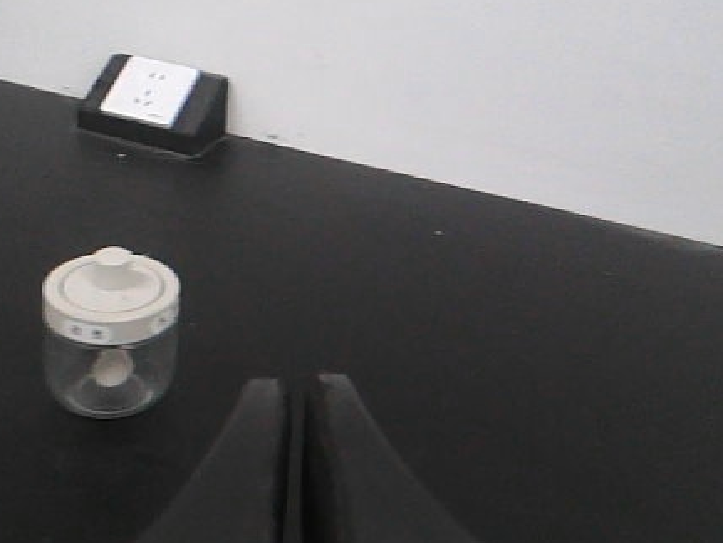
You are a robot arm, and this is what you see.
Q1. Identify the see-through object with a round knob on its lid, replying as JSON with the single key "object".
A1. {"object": "jar"}

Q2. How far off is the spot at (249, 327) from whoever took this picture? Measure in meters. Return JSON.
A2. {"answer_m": 0.616}

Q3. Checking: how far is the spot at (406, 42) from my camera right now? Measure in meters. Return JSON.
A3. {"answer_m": 0.856}

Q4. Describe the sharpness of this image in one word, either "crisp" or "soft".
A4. Soft

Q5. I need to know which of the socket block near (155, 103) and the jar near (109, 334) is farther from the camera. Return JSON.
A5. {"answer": "socket block"}

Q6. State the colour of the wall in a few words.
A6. White or light grey

